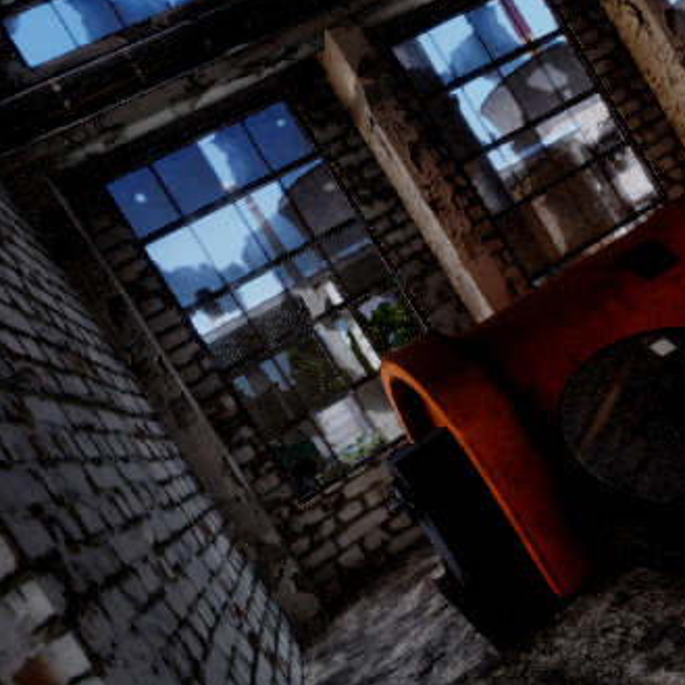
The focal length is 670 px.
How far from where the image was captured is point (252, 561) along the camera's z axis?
818 centimetres

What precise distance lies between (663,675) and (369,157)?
8.10 meters

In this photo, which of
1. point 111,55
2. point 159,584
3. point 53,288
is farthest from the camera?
point 111,55

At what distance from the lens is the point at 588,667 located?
3831mm

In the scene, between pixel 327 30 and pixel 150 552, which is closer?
pixel 150 552

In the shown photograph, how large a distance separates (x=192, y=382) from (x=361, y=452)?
2936cm

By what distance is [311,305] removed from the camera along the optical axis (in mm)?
18444

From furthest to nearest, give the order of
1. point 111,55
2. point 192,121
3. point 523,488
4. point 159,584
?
point 192,121 > point 111,55 > point 523,488 > point 159,584

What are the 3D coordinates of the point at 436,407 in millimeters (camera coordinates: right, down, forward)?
(747, 510, 5039)

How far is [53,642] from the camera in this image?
2.83 meters

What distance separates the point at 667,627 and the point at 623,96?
9.13 metres

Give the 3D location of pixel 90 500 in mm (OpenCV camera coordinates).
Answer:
(-1434, 951, 4137)

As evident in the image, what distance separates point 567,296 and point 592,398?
154 centimetres

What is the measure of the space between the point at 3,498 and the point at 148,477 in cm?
285

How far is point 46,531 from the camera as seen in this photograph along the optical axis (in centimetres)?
328

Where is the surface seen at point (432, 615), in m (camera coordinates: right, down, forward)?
(0.91, 2.71, 6.33)

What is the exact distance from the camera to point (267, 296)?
2727 cm

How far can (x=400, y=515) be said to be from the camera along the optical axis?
30.0 ft

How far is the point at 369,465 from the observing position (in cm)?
924

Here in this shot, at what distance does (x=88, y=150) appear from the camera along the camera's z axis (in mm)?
8948

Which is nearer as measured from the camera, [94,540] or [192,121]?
[94,540]

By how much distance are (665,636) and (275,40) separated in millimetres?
8210
